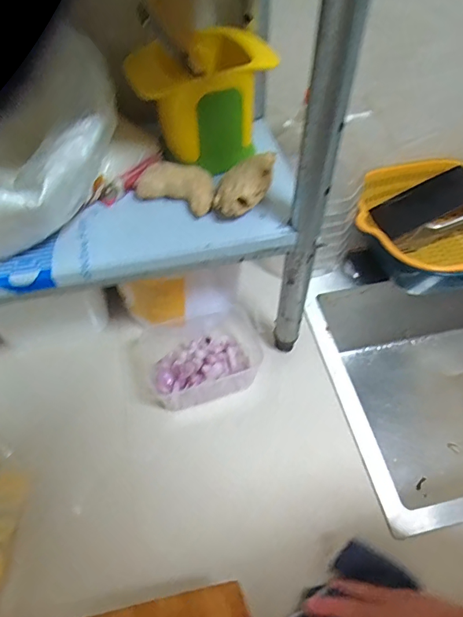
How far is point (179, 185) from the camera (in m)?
0.420
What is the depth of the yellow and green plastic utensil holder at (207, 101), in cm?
44.1
